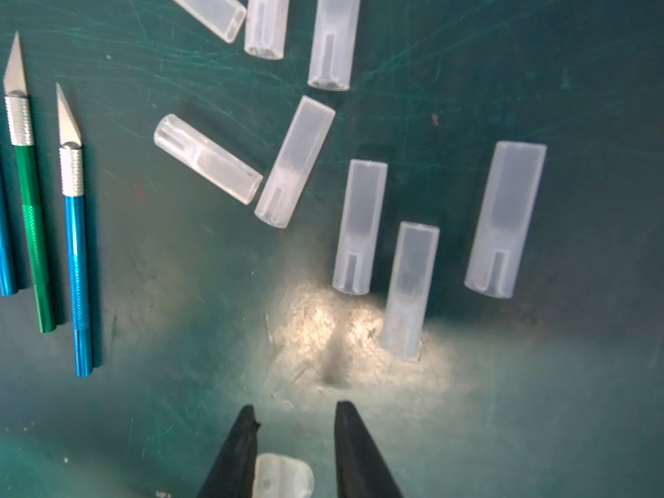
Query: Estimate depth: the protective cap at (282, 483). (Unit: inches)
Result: About 6.3 inches
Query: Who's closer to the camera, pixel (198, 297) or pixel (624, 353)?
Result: Pixel (624, 353)
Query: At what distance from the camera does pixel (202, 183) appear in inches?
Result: About 5.0 inches
